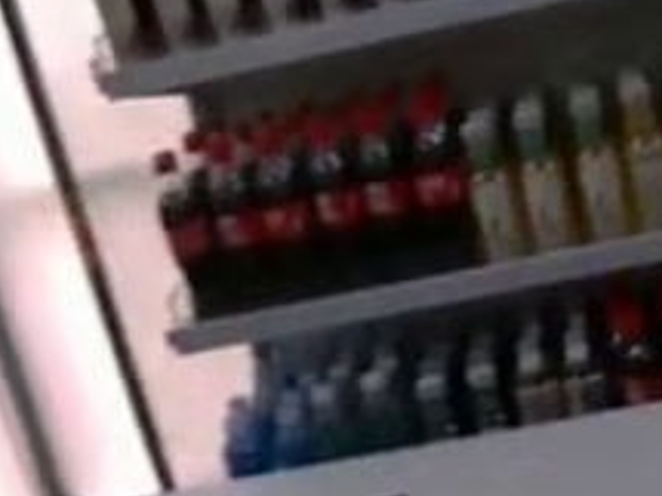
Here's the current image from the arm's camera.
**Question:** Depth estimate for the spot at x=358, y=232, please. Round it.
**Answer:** Around 1.4 meters.

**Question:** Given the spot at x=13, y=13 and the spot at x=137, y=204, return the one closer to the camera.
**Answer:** The spot at x=13, y=13.

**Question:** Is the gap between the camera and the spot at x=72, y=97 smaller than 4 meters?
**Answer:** Yes.

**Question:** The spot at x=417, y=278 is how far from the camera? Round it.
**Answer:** Around 1.4 meters.

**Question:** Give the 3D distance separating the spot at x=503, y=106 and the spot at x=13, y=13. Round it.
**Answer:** Around 0.6 meters.

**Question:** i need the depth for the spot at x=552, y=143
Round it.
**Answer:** Around 1.3 meters.

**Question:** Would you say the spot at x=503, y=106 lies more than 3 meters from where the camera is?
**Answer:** No.

